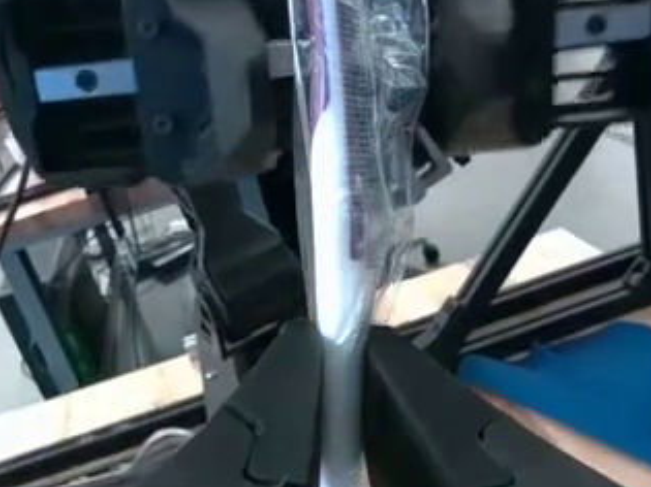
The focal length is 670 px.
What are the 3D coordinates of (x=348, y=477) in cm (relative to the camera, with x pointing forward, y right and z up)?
(10.3, 0.3, -3.6)

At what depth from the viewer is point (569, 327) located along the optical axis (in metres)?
0.593

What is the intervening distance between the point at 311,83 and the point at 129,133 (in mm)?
106

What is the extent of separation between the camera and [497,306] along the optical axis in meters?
0.621

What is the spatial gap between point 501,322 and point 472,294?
6.9 cm

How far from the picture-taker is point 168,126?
181 mm

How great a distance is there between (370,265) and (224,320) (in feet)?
1.304

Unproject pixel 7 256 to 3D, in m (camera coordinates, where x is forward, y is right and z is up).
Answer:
(1.567, -0.770, -0.032)

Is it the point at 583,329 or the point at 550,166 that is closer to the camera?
the point at 550,166

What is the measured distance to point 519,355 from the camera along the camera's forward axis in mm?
581

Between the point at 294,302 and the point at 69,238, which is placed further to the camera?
the point at 69,238

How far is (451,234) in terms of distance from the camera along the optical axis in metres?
2.714

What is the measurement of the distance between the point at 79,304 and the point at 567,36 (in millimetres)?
1987

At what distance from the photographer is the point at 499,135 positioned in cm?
19.2

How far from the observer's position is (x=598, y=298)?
60.5 cm

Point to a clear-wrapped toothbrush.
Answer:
(339,122)

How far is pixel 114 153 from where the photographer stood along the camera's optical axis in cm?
20.0

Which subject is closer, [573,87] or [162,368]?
[573,87]
